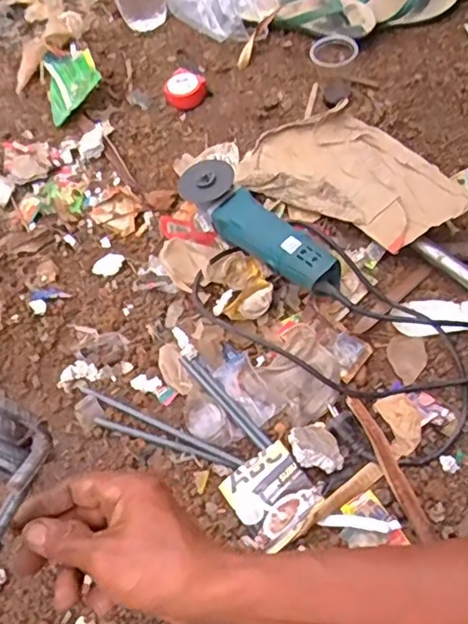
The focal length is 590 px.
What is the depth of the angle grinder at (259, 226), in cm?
78.1
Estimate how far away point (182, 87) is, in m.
0.94
